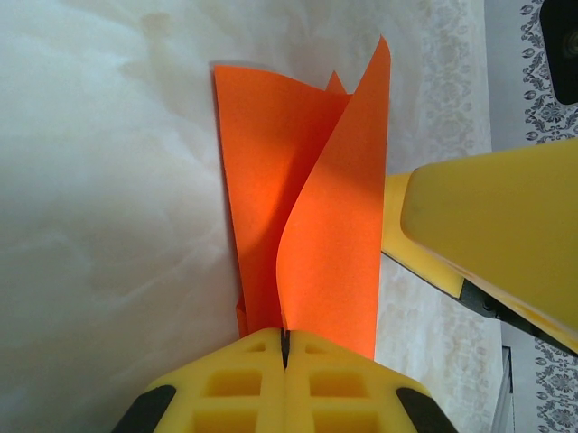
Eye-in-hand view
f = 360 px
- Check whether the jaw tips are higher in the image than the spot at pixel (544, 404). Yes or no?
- Yes.
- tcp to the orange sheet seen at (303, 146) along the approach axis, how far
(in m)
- 0.040 meters along the approach axis.
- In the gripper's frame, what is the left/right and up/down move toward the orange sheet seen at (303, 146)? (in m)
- Shift 0.005 meters right and 0.044 meters up.
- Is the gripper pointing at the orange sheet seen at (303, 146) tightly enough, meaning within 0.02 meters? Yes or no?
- no
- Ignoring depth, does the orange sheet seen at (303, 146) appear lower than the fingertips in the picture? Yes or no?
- No.
